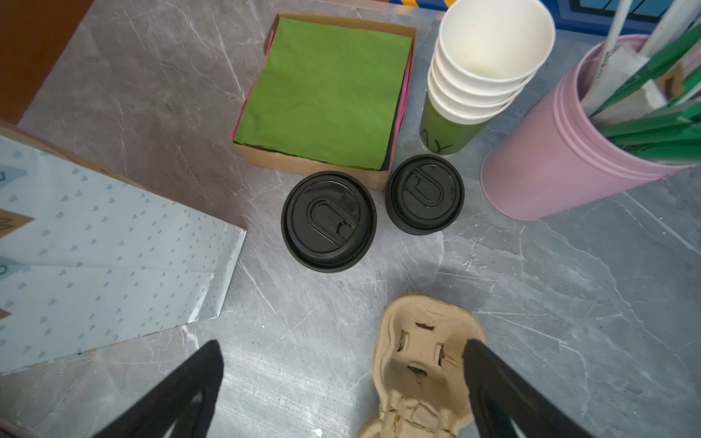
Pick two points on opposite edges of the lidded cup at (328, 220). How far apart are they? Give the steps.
Actual size ≈ 8.6 cm
Edges: (325, 272), (331, 172)
Size in pixels = √((331 - 325)² + (272 - 172)²) = 100 px
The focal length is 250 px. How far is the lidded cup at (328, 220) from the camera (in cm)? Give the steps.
Distance from the camera = focal length × actual size / size in pixels = 250 × 8.6 / 100 = 21.5 cm
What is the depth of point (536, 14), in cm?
20.2
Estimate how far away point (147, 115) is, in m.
0.413
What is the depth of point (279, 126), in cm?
33.2
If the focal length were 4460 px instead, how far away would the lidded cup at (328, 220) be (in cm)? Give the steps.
Distance from the camera = focal length × actual size / size in pixels = 4460 × 8.6 / 100 = 383.6 cm
